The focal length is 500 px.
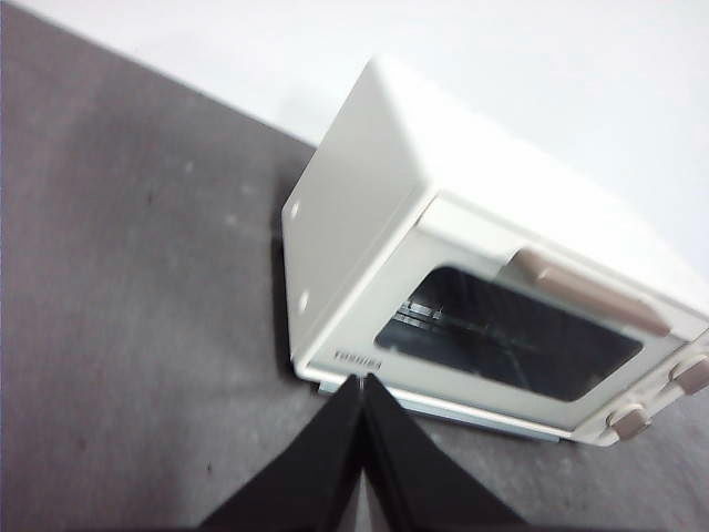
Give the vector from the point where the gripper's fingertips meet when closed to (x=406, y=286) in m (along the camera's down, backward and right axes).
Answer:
(-0.017, -0.202, 0.027)

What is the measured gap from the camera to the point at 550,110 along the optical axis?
2.499 ft

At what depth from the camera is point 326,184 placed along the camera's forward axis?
421 millimetres

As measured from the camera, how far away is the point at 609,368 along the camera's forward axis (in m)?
0.433

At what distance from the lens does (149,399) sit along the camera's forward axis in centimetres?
31.9

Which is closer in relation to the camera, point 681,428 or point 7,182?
point 7,182

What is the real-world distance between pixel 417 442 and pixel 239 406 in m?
0.292

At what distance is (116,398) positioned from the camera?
0.309 metres

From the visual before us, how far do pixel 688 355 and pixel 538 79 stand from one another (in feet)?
1.492

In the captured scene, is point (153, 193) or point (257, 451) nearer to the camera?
point (257, 451)

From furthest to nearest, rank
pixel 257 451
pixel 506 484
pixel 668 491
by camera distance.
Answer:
pixel 668 491 > pixel 506 484 > pixel 257 451

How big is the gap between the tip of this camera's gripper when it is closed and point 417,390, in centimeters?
29.9

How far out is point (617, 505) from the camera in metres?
0.508

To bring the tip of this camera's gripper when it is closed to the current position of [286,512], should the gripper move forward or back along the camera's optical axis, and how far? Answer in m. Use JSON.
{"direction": "back", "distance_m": 0.054}

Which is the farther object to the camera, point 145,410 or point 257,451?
point 257,451

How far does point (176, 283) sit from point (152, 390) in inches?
4.10

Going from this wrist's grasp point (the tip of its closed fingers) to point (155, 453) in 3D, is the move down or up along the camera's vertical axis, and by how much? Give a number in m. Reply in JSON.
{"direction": "down", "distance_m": 0.080}

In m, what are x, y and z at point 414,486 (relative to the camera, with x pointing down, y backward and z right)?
(0.032, -0.073, 0.007)

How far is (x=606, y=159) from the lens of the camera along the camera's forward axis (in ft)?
2.725

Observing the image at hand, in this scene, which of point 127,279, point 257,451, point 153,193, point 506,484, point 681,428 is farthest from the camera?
point 681,428

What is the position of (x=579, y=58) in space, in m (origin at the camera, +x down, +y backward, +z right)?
(-0.294, -0.713, 0.306)

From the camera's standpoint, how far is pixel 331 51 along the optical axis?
2.208 ft

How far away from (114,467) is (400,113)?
0.278 meters

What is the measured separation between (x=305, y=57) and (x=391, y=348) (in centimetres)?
46.6

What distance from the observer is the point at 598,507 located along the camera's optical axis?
490 mm

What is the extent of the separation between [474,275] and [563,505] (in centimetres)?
27.5

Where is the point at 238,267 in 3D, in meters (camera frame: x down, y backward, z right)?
(0.001, -0.459, -0.113)
